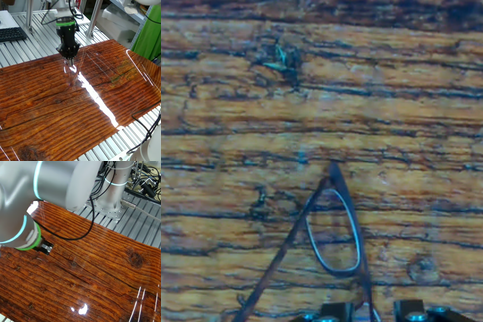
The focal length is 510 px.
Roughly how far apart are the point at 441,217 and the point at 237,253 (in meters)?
0.115

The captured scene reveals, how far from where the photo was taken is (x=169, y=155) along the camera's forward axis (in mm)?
280

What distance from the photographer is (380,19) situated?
26.0 cm

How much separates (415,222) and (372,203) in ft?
0.087

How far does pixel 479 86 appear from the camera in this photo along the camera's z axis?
0.263 m

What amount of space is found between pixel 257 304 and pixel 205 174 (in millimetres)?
79

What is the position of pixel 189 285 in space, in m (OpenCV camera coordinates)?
(-0.073, 0.069, 0.293)

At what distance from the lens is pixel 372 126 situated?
0.888 feet

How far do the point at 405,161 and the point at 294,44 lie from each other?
3.29 inches

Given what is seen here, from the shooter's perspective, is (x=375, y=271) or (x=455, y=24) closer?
(x=455, y=24)

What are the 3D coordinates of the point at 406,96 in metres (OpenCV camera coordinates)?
(0.044, -0.034, 0.266)

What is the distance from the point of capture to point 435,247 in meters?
0.281

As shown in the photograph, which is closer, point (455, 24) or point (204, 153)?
point (455, 24)

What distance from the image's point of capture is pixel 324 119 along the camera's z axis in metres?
0.271

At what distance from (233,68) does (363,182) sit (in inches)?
3.49

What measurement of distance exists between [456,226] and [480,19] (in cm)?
11.0

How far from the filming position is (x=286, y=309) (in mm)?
292

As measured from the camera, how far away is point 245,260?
11.37 inches

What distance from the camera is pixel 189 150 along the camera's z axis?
0.279 meters

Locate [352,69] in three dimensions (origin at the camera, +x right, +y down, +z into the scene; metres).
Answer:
(0.016, -0.047, 0.266)
